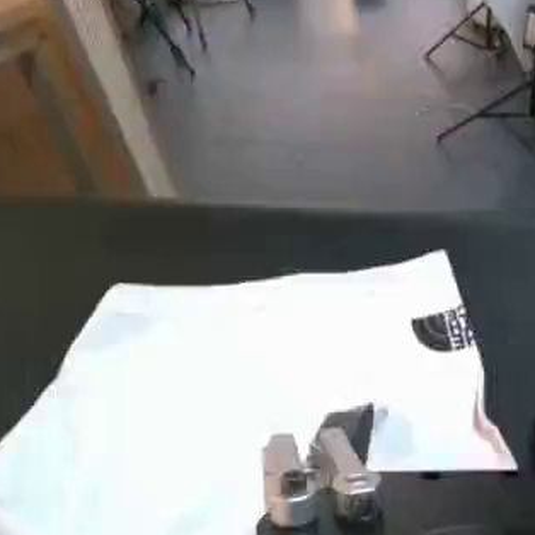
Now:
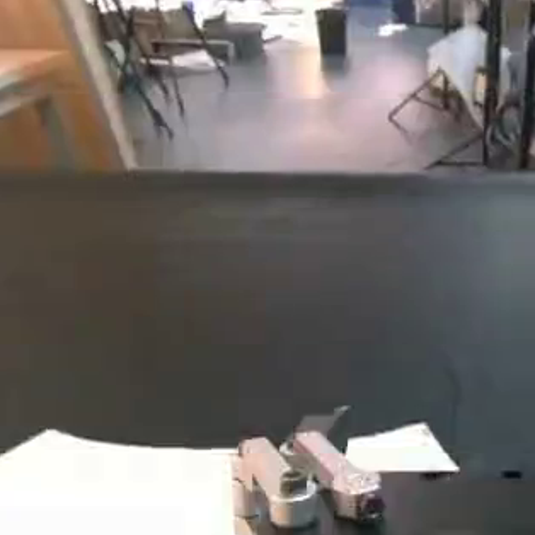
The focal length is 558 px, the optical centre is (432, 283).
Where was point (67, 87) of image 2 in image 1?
[50, 38]
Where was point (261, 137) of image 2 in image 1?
[288, 77]
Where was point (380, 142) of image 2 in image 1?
[414, 85]
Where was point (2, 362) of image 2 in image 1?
out of view
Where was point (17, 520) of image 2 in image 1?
out of view
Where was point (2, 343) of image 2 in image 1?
out of view
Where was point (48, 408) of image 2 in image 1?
out of view
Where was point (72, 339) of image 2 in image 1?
out of view
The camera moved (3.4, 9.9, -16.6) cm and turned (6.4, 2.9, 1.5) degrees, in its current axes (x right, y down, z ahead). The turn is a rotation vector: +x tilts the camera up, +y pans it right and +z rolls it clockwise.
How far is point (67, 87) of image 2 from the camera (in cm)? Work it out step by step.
Same point in image 1: (50, 38)
Lens distortion: too large to triangulate
Depth: about 108.2 cm
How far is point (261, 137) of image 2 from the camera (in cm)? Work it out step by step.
Same point in image 1: (288, 77)
Lens distortion: small
Without the rotation = (288, 77) rotated by (-6.4, -2.9, -1.5) degrees = (258, 147)
Parallax in y = 147 - 137 = 10 px
Pixels from centre = 147 - 283 = -136 px
Depth = (focal length * move down - pixels from centre * move ahead) / parallax = (558 * 9.9 - (-136) * (-16.6)) / 10 = (5524.2 - 2257.6) / 10 = 3266.6 / 10 = 326.7 cm
